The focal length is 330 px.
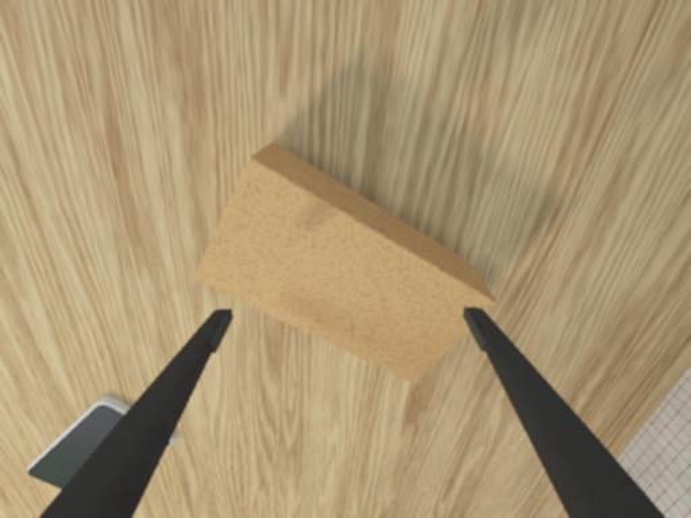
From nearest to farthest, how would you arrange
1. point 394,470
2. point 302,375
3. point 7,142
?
point 7,142
point 302,375
point 394,470

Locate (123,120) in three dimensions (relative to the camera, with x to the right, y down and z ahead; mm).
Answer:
(-122, -76, 180)

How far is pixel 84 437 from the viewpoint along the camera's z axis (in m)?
0.294

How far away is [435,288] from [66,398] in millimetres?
327

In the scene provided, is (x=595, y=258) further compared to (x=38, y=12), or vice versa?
(x=595, y=258)

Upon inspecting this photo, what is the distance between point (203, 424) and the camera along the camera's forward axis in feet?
0.975

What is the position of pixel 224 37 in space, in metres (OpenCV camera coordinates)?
(-0.060, -0.110, 0.162)

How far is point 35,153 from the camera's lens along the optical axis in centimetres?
18.9

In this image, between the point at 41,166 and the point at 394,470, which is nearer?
the point at 41,166

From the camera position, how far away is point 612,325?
0.794 feet

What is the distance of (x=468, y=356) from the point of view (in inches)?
10.12

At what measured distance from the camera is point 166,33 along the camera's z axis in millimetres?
162

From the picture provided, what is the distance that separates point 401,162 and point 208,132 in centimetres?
11.0

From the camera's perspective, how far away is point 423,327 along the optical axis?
18.3 centimetres

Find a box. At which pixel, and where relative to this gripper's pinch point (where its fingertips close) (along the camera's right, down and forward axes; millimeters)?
(339, 266), offset (-4, -19, 26)

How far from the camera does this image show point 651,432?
51.0 centimetres

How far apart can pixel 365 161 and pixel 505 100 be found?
8.0 cm

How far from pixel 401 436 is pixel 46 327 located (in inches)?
12.01
